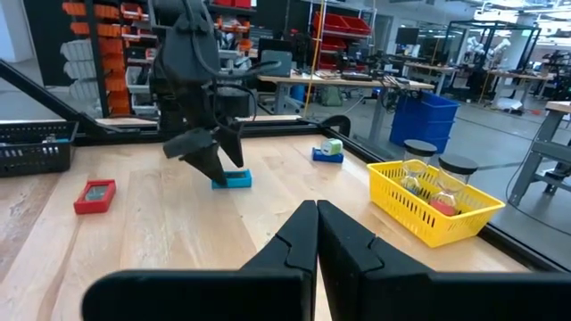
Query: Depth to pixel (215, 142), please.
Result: About 15.4 in.
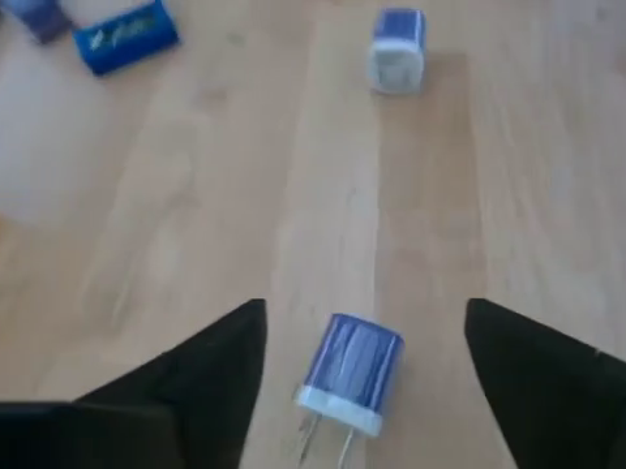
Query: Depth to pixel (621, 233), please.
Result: About 6.8 in.
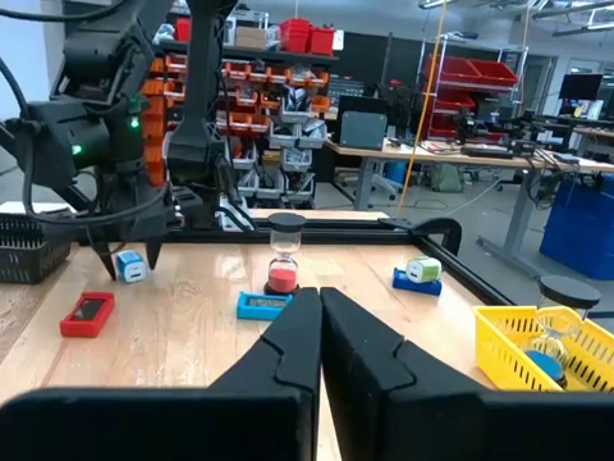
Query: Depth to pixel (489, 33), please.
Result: About 177.7 in.
